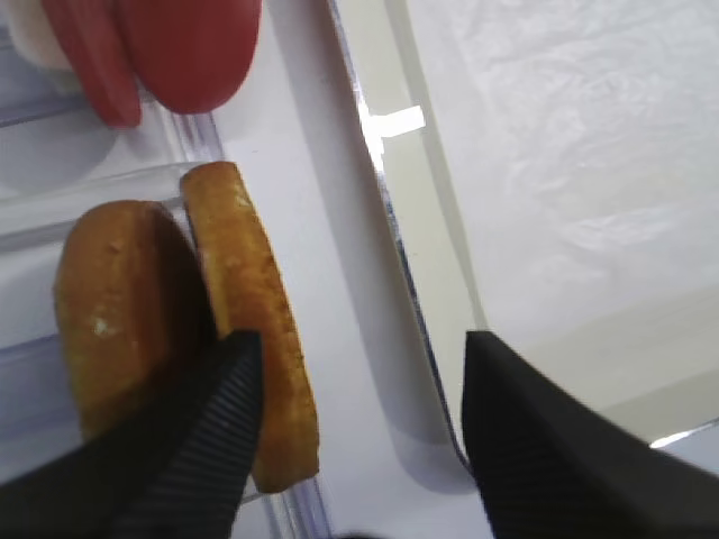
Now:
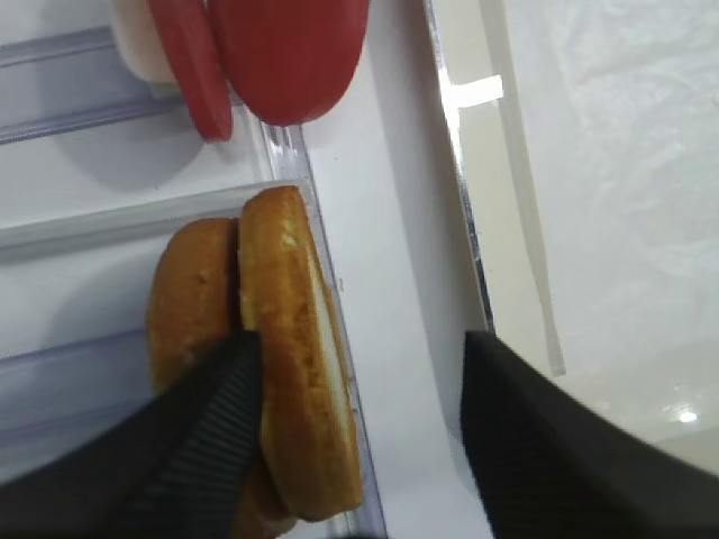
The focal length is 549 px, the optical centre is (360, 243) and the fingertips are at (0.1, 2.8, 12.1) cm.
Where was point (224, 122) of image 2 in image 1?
[128, 110]
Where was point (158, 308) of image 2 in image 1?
[67, 279]
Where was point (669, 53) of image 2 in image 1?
[563, 40]
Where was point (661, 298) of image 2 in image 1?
[578, 272]
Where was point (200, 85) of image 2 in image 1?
[95, 67]
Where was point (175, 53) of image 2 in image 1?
[64, 33]
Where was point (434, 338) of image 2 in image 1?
[365, 321]
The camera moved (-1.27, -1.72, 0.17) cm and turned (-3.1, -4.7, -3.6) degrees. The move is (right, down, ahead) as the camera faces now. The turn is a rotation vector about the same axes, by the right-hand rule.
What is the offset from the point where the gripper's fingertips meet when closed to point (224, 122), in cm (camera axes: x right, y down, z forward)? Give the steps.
Match in image 1: (128, 110)
Lens distortion: small
Corrected for the turn = (128, 110) rotated by (3.1, 4.7, 3.6) degrees = (186, 70)
Parallax in y = 70 - 122 = -52 px
Pixels from centre = 70 - 243 = -173 px
Depth = (focal length * move down - pixels from centre * move ahead) / parallax = (549 * (-1.72) - (-173) * 0.17) / (-52) = (-944.28 - (-29.41)) / (-52) = -914.87 / (-52) = 17.6 cm
Right of the camera = (x - centre x) * depth / focal length = (224 - 360) * 17.6 / 549 = -4.4 cm
Down from the camera = (y - centre y) * depth / focal length = (122 - 243) * 17.6 / 549 = -3.9 cm
Offset = (right, down, depth) - fingertips = (-4.4, -3.9, 17.6) - (0.1, 2.8, 12.1) = (-4.5, -6.7, 5.5) cm
Would the fingertips close on that exact spot? no
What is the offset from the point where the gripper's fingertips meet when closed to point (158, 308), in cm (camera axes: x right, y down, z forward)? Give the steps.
Match in image 1: (67, 279)
Lens distortion: small
Corrected for the turn = (67, 279) rotated by (3.1, 4.7, 3.6) degrees = (122, 232)
Parallax in y = 232 - 308 = -76 px
Pixels from centre = 232 - 243 = -11 px
Depth = (focal length * move down - pixels from centre * move ahead) / parallax = (549 * (-1.72) - (-11) * 0.17) / (-76) = (-944.28 - (-1.87)) / (-76) = -942.41 / (-76) = 12.4 cm
Right of the camera = (x - centre x) * depth / focal length = (158 - 360) * 12.4 / 549 = -4.6 cm
Down from the camera = (y - centre y) * depth / focal length = (308 - 243) * 12.4 / 549 = 1.5 cm
Offset = (right, down, depth) - fingertips = (-4.6, 1.5, 12.4) - (0.1, 2.8, 12.1) = (-4.7, -1.3, 0.3) cm
Would the fingertips close on that exact spot? maybe
